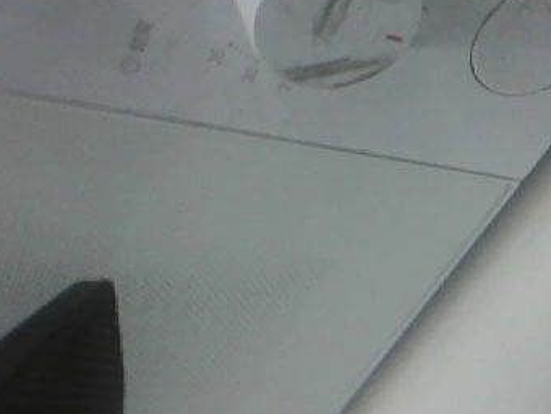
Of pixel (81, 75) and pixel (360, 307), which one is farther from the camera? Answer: Pixel (360, 307).
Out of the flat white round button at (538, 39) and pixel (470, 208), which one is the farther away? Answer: Pixel (470, 208).
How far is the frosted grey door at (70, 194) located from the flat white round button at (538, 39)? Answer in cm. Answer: 12.2 cm.
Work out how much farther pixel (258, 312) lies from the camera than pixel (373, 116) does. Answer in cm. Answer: 5.3 cm.
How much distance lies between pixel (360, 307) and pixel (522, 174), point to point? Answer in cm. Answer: 6.9 cm.
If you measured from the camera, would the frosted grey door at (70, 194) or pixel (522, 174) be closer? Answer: The frosted grey door at (70, 194).
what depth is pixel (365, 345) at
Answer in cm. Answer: 28.4 cm.
